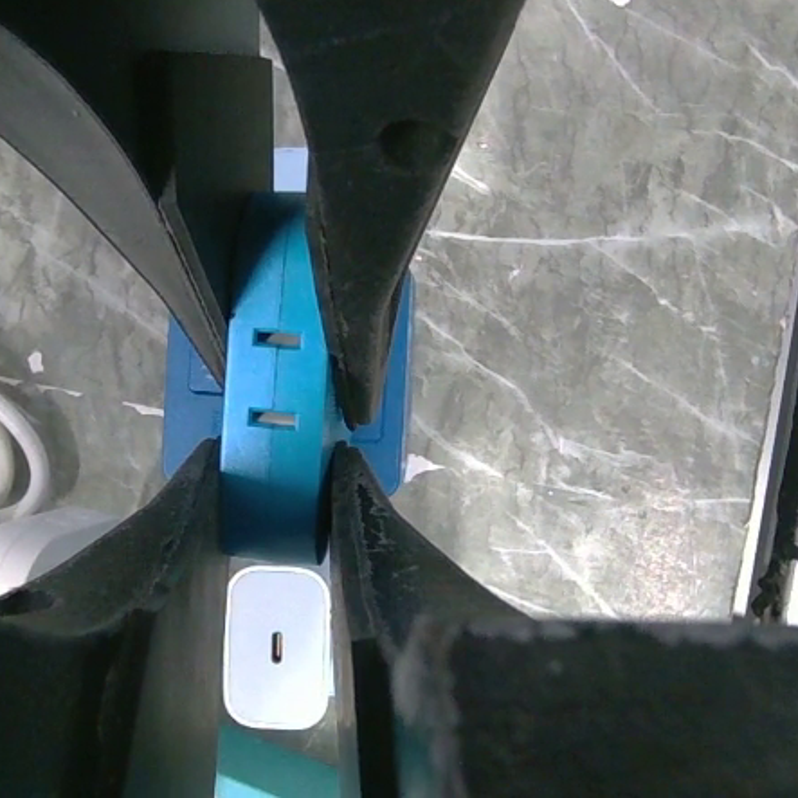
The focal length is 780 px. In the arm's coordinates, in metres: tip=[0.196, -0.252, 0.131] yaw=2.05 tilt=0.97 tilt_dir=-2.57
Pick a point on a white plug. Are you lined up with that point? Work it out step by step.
White plug: at (276, 663)
Where the gripper would land if lowered straight down: (288, 461)
Gap right in the picture ≈ -0.013 m
Gap up in the picture ≈ -0.054 m
Picture right, in the arm's axes = (cos(yaw), sin(yaw)) = (cos(2.05), sin(2.05)) = (-0.461, 0.887)
Picture up, in the arm's axes = (-sin(yaw), cos(yaw)) = (-0.887, -0.461)
Move = gap right × picture right + gap up × picture up = -0.013 × (-0.461, 0.887) + (-0.054) × (-0.887, -0.461) = (0.054, 0.013) m
Goal = tip + move = (0.196, -0.252) + (0.054, 0.013) = (0.250, -0.239) m
Distance to move = √(0.054² + 0.013²) = 0.056 m
Lined up (within 0.02 m)? 0.056 ≥ 0.02, so no
